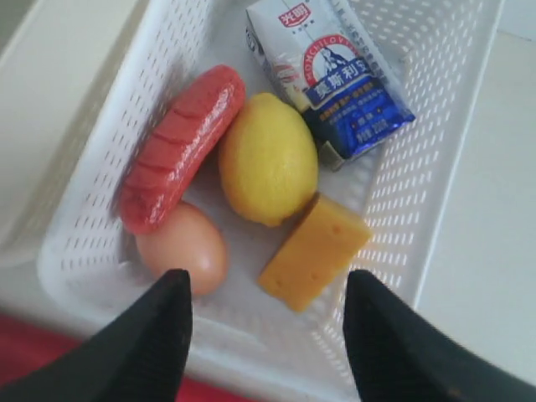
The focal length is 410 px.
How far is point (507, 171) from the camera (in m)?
0.27
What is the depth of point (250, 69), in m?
0.26
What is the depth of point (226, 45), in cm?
26.4
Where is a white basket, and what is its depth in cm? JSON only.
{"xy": [257, 349], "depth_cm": 18.3}
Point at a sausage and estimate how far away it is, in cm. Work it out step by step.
Pixel: (203, 110)
Opposite edges: (125, 226), (231, 68)
Size in pixels = sqrt((231 - 125)^2 + (226 - 68)^2) = 190 px
Real size ≈ 9.2 cm
Depth = focal length * real size / size in pixels = 410 * 9.2 / 190 = 19.9 cm
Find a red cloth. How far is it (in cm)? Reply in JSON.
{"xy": [28, 347], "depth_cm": 22.3}
